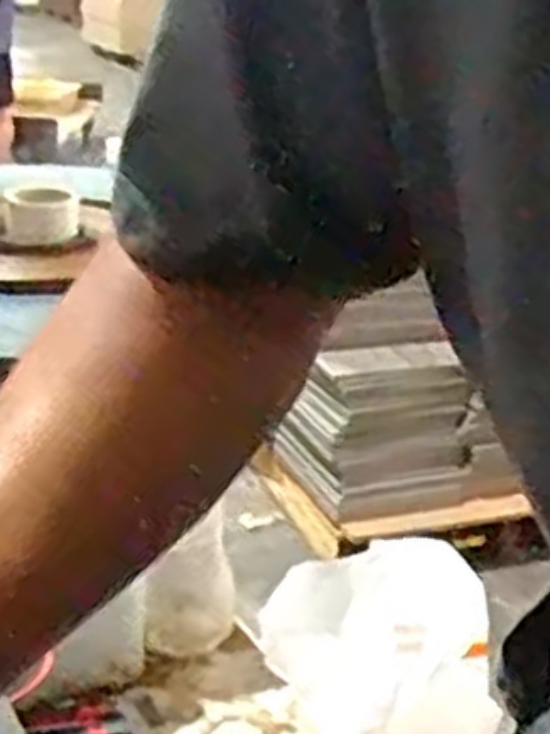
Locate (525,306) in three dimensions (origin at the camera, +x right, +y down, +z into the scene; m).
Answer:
(0.076, -0.018, 0.347)

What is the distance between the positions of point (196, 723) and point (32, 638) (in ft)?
2.48

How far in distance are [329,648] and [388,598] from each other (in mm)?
105

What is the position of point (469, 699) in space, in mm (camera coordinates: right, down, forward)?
(223, 380, 1294)

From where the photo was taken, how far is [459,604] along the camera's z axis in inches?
52.38

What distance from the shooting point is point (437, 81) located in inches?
13.31

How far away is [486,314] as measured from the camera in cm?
36.7

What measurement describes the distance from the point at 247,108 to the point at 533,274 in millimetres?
125

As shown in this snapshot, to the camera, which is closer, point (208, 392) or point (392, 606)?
point (208, 392)

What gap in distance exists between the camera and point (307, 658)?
129.5cm

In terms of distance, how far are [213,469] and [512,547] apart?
82.93 inches

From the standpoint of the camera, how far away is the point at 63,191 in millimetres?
1437

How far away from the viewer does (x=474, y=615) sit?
1.31 metres

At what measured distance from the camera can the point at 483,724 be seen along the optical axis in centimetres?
130.0

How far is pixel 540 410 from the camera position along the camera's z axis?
35.8 centimetres

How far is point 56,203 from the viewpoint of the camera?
1428mm

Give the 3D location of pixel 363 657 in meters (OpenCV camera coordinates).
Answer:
(0.104, 0.339, 1.323)

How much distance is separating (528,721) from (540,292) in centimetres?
36.5

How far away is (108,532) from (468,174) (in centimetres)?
17.2
